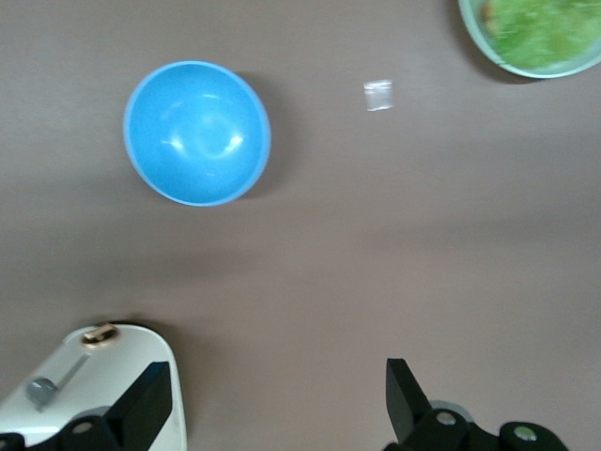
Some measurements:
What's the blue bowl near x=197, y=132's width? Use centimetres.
13.7 centimetres
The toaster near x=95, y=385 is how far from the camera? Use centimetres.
34.0 centimetres
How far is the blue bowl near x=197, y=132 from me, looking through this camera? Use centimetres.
38.4 centimetres
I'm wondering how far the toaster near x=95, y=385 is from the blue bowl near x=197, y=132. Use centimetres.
26.7 centimetres
